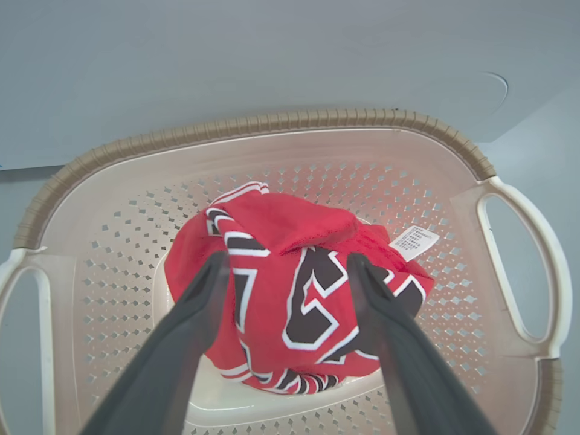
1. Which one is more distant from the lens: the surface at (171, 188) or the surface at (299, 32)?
the surface at (171, 188)
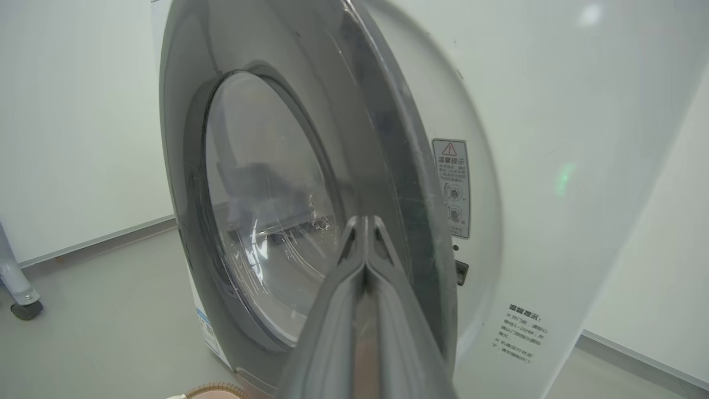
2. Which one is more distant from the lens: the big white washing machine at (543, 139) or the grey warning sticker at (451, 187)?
the grey warning sticker
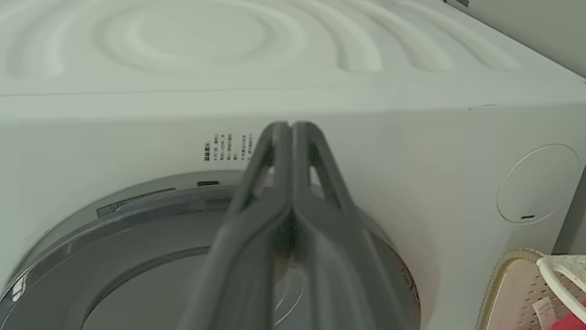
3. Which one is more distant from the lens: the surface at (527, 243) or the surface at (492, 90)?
the surface at (527, 243)
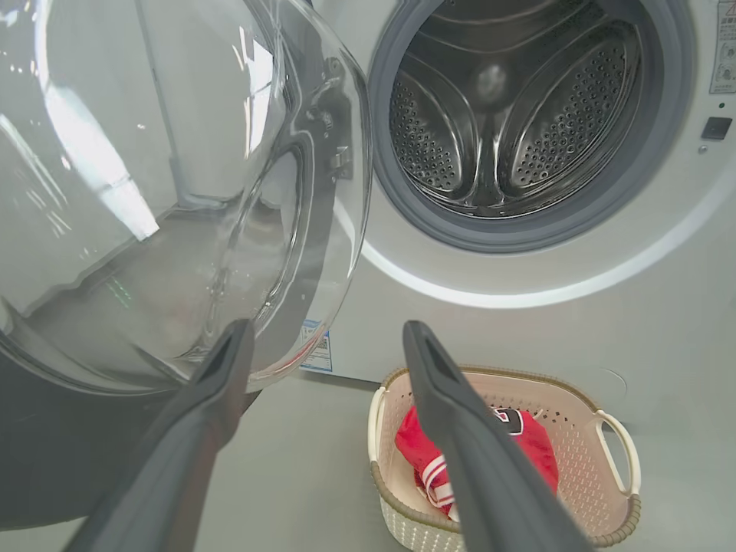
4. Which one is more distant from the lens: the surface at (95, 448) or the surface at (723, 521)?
the surface at (723, 521)
